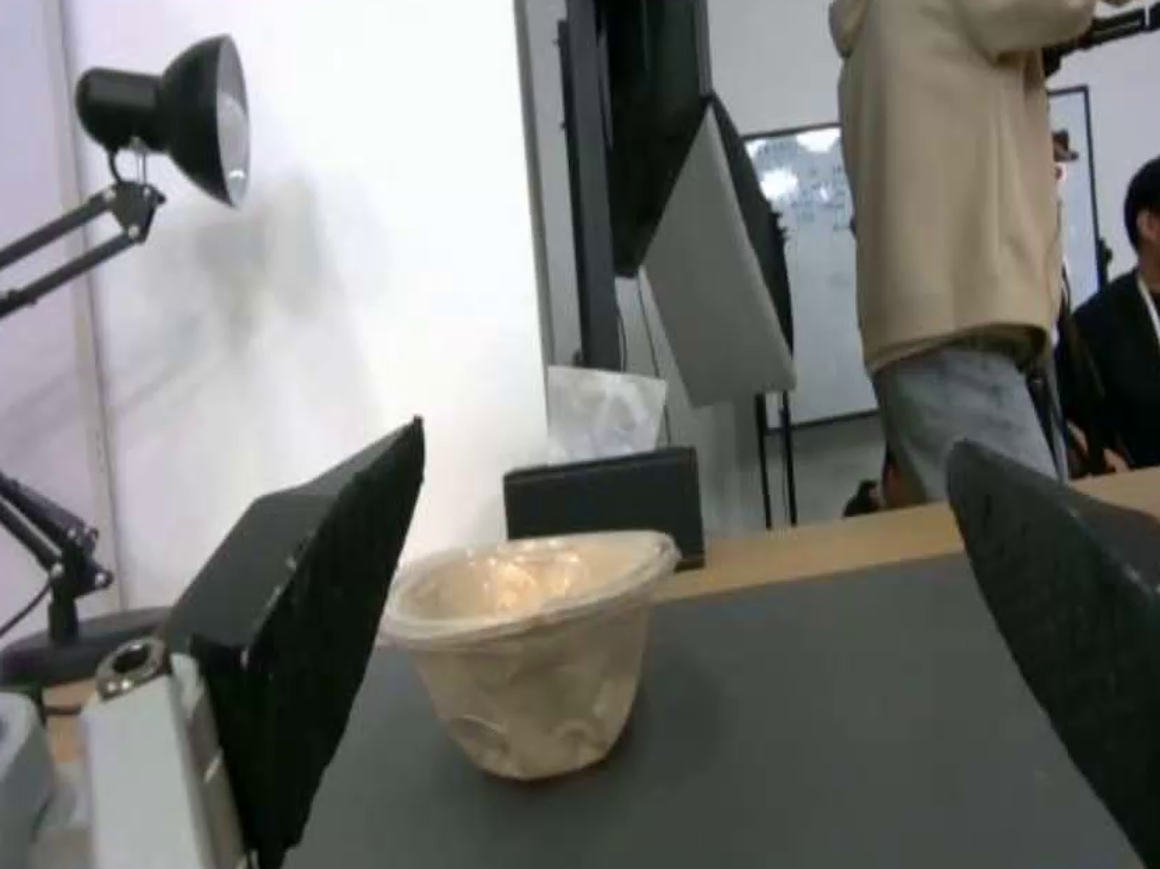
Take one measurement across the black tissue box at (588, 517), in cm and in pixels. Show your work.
True size ≈ 19.3 cm
Edges: (508, 525), (701, 506)
Apparent size = √((701 − 508)² + (525 − 506)²) = 194 px
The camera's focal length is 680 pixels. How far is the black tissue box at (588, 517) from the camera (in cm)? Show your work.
Distance = focal length × true size ÷ apparent size = 680 × 19.3 ÷ 194 = 67.6 cm
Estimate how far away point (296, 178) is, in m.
0.84
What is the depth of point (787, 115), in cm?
293.6
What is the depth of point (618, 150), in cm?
102.2
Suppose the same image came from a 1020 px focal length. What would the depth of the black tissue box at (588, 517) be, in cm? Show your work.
Distance = focal length × true size ÷ apparent size = 1020 × 19.3 ÷ 194 = 101.5 cm
